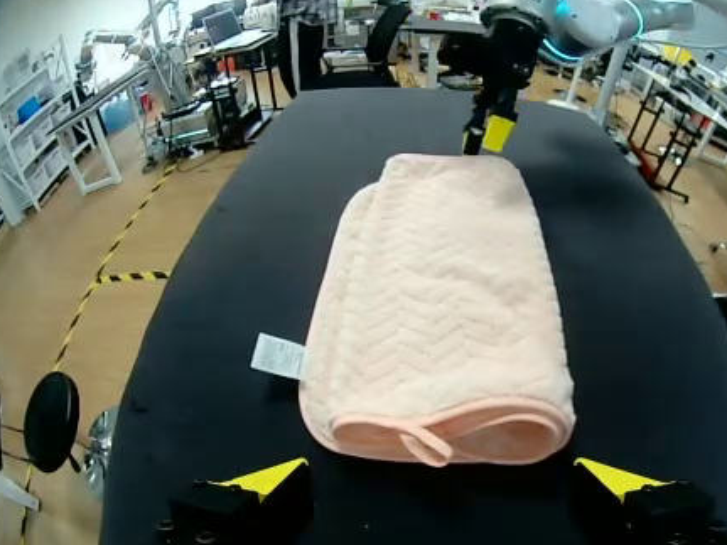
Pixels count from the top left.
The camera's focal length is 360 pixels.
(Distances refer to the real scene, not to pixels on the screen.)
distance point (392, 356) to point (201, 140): 93.4 inches.
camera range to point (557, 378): 8.1 inches.
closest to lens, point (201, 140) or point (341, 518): Point (341, 518).
